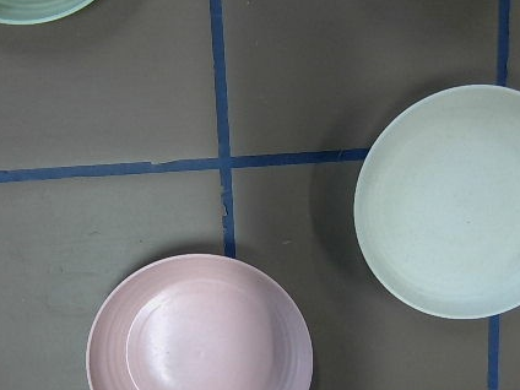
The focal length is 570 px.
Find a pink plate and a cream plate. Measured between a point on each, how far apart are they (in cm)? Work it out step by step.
Pink plate: pixel (198, 358), depth ≈ 52.9 cm
Cream plate: pixel (470, 200), depth ≈ 50.5 cm
Gap in the image plane ≈ 28.5 cm
Depth gap = 52.9 - 50.5 = 2.4 cm
Total distance = √(gap in the image plane² + depth gap²) = √(28.5² + 2.4²) = 28.6 cm
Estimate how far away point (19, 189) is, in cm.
50.0
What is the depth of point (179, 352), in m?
0.528
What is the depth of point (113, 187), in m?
0.502
